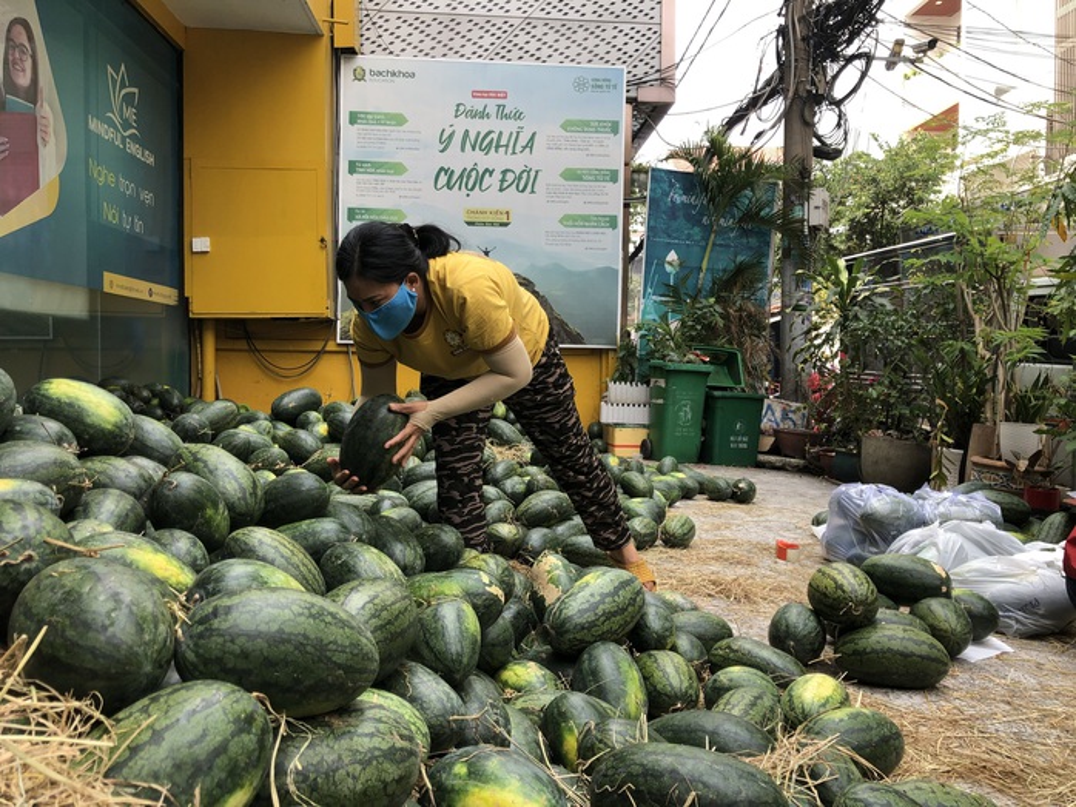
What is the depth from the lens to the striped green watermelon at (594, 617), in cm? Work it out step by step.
Edges: (554, 651), (635, 577)
Actual size parallel to the image plane ≈ 34.9 cm
Size in pixels = sqrt((635 - 554)^2 + (651 - 577)^2) = 110 px
Focal length ≈ 840 px
Distance = focal length * actual size / size in pixels = 840 * 34.9 / 110 = 266.5 cm
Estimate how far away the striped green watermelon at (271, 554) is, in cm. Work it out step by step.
Edges: (224, 541), (325, 582)
Actual size parallel to the image plane ≈ 28.1 cm
Size in pixels = sqrt((325 - 224)^2 + (582 - 541)^2) = 109 px
Distance = focal length * actual size / size in pixels = 840 * 28.1 / 109 = 216.6 cm
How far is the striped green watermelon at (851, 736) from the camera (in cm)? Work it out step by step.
Edges: (811, 719), (899, 764)
Actual size parallel to the image plane ≈ 26.6 cm
Size in pixels = sqrt((899 - 811)^2 + (764 - 719)^2) = 99 px
Distance = focal length * actual size / size in pixels = 840 * 26.6 / 99 = 225.7 cm
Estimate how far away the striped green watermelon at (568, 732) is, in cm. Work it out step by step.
Edges: (602, 700), (555, 761)
Actual size parallel to the image plane ≈ 19.4 cm
Size in pixels = sqrt((602 - 555)^2 + (761 - 700)^2) = 77 px
Distance = focal length * actual size / size in pixels = 840 * 19.4 / 77 = 211.6 cm
